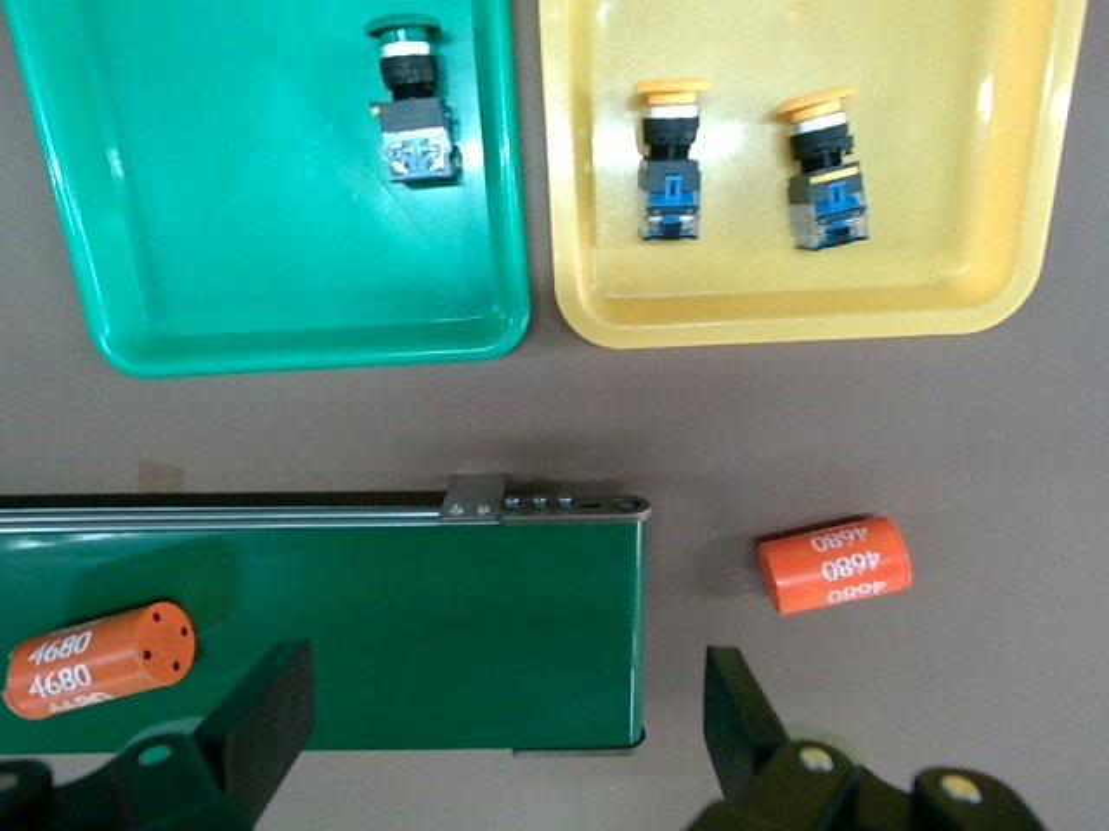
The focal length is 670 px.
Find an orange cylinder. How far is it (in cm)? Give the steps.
Position in the image: (141, 650)
Edges: (87, 622), (108, 699)
Span in pixels = sqrt((108 - 87)^2 + (699 - 622)^2) = 80 px
Physical span: about 4.2 cm
Depth = focal length * physical span / span in pixels = 670 * 4.2 / 80 = 35.2 cm
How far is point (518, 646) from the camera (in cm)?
38.5
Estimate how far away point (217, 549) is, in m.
0.367
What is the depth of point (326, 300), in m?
0.396
